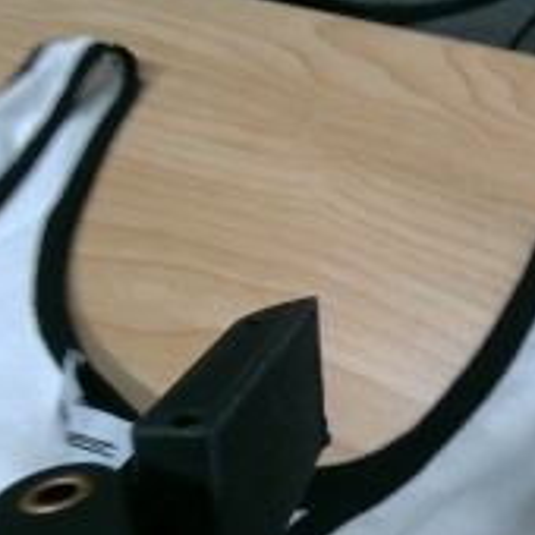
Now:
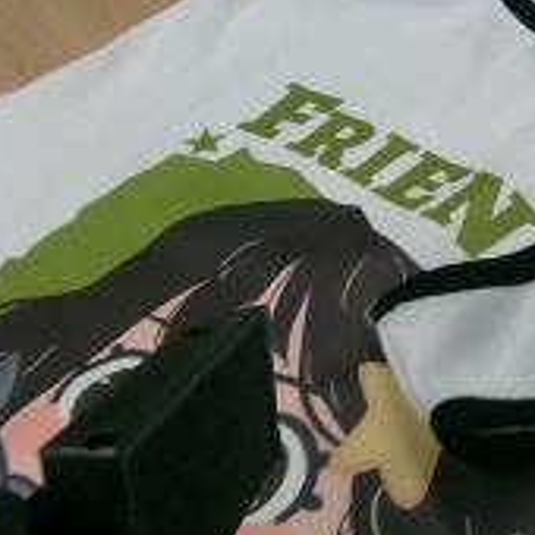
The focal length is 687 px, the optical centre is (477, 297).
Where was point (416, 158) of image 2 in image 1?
out of view
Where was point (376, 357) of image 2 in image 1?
out of view
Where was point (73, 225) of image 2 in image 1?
out of view
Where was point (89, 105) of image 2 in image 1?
out of view
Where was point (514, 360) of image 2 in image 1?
out of view
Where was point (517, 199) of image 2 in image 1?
out of view
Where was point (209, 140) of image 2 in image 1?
out of view
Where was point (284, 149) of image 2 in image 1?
out of view
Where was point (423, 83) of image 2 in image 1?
out of view
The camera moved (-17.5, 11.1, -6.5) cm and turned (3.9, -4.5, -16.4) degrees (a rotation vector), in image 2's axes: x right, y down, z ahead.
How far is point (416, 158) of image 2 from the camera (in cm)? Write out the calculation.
Same point in image 1: out of view, so can't triangulate
Estimated depth ≈ 20.8 cm
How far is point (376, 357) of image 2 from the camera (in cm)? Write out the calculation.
Same point in image 1: out of view, so can't triangulate
Estimated depth ≈ 16.2 cm
